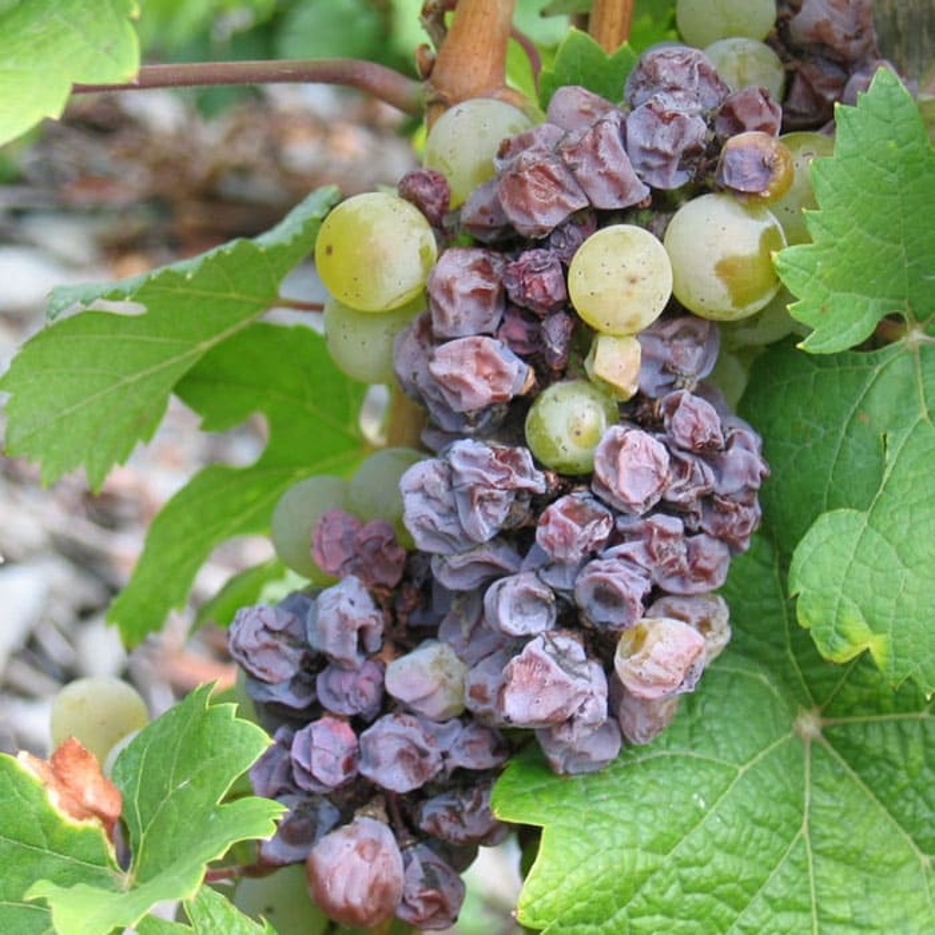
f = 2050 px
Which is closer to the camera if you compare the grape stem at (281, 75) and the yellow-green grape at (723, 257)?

yellow-green grape

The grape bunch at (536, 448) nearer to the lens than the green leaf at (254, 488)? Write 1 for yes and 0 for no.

1

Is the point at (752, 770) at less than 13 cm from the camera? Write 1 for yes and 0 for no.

0

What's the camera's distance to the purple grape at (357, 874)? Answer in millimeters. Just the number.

238

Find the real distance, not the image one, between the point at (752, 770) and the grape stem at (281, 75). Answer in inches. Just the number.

4

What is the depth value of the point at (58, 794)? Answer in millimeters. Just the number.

241

